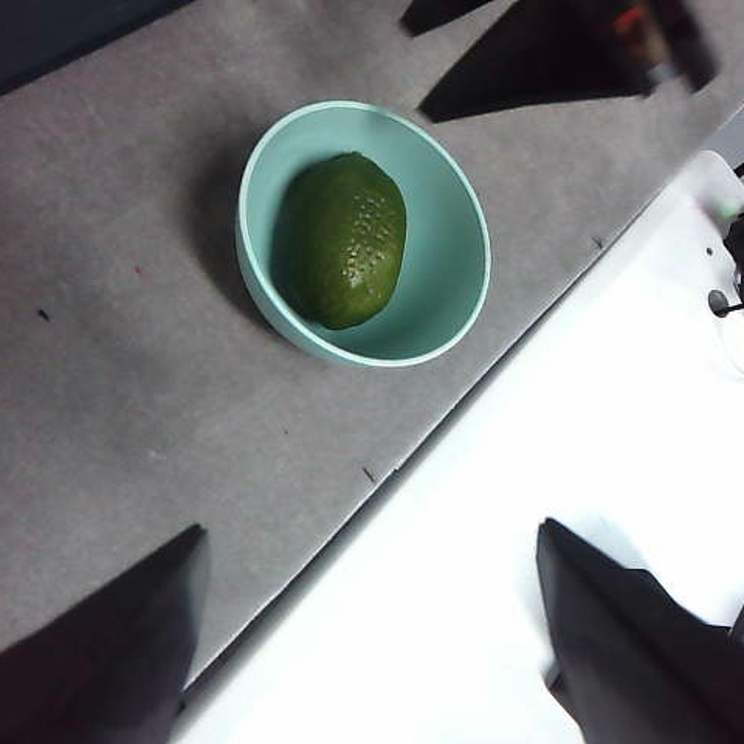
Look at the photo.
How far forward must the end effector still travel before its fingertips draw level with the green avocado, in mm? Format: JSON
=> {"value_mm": 203}
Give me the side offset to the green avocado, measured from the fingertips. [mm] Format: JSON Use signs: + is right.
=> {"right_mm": -16}
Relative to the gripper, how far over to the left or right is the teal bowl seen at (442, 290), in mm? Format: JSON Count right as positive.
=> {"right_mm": 32}
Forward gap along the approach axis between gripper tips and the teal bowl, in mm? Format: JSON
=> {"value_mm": 232}
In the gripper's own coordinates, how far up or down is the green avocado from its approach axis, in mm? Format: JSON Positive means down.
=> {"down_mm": -26}
